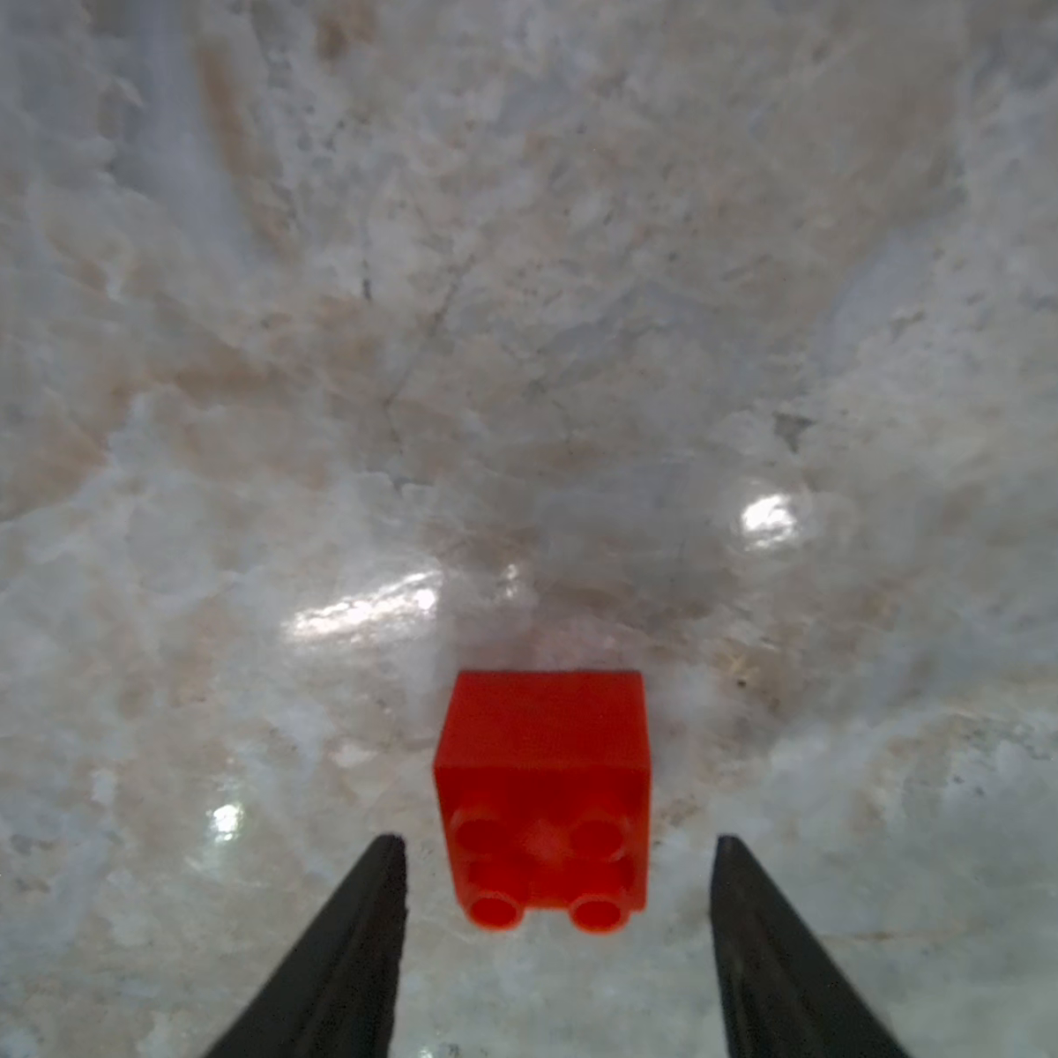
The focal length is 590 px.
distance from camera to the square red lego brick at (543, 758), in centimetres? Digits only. 8.7
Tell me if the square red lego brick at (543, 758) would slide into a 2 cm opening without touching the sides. no
